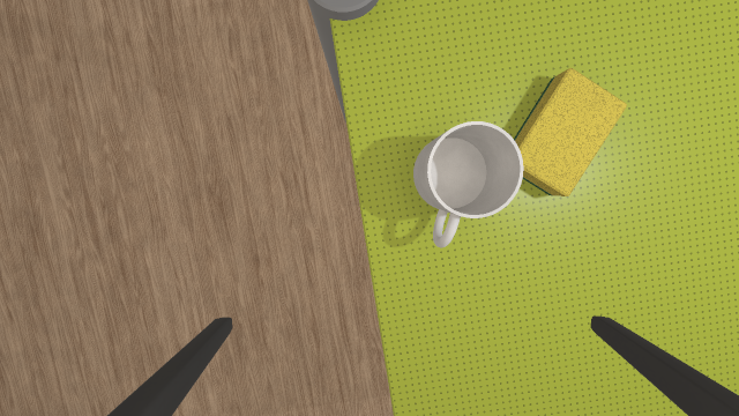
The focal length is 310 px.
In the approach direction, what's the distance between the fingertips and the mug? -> Around 11.0 inches forward.
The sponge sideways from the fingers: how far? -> Around 7.6 inches right.
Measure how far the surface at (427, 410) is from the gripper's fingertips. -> It's 14.5 inches.
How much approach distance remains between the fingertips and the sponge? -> Roughly 10.1 inches.
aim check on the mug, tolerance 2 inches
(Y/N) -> N.
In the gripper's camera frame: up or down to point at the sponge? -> Needs to go up.
